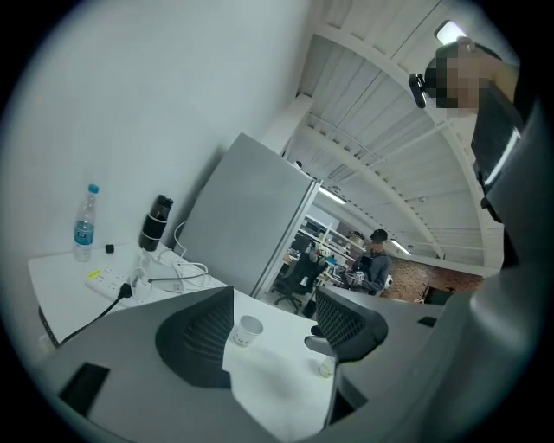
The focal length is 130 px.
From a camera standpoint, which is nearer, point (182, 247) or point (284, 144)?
point (182, 247)

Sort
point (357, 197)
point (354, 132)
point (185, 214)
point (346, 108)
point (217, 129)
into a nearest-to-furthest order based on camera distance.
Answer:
point (217, 129) < point (185, 214) < point (346, 108) < point (354, 132) < point (357, 197)

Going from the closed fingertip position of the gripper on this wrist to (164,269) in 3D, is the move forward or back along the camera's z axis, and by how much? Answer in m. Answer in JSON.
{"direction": "forward", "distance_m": 0.277}

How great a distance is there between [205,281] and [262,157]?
0.68 m

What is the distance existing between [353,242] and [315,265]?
2282 millimetres

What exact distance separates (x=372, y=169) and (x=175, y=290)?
9.771 ft

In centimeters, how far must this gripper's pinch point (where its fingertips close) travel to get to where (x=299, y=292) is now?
231.3

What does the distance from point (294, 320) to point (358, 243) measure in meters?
3.86

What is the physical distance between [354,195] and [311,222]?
1.45 metres

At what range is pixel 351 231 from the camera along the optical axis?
13.073 ft

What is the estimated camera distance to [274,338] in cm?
39.9

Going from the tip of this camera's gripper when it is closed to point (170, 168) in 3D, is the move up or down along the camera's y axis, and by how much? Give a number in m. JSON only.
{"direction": "up", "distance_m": 0.277}

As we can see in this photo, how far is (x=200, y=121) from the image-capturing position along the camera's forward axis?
1.468 ft

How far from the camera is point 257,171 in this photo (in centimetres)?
66.9

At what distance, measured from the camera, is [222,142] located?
0.70 meters

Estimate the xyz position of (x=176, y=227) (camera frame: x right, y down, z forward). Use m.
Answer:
(-0.589, 0.034, 0.657)

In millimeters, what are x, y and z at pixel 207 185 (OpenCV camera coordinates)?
(-357, -185, 616)

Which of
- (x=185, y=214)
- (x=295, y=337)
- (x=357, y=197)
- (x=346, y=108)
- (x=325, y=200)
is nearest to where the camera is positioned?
(x=295, y=337)

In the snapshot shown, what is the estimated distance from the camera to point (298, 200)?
2.387 ft

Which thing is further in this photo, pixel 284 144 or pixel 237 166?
pixel 284 144

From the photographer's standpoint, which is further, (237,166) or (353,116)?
(353,116)

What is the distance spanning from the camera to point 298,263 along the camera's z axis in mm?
2146

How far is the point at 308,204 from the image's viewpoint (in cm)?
73.2

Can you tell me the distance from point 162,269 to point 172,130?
52.0 cm

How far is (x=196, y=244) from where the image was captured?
2.034ft

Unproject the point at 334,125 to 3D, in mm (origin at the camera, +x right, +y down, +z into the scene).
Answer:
(908, -1503, 1688)

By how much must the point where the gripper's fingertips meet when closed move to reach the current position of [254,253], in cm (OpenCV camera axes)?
(-13.0, 11.8, 57.8)
